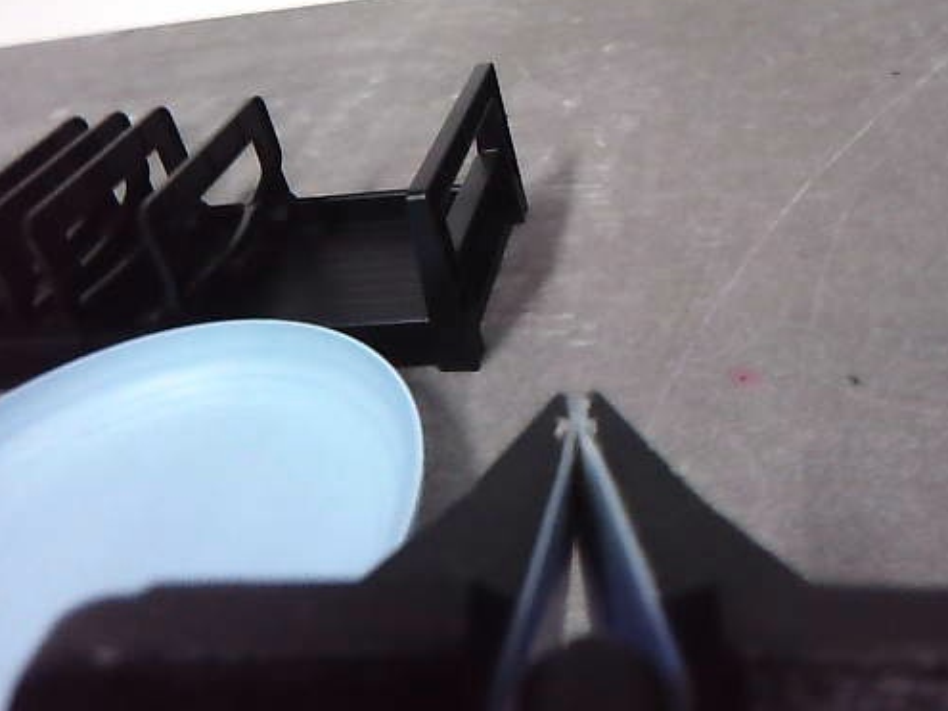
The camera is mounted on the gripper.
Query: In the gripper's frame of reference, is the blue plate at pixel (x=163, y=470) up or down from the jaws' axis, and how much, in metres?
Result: down by 0.117
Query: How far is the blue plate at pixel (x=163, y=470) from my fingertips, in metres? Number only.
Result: 0.243
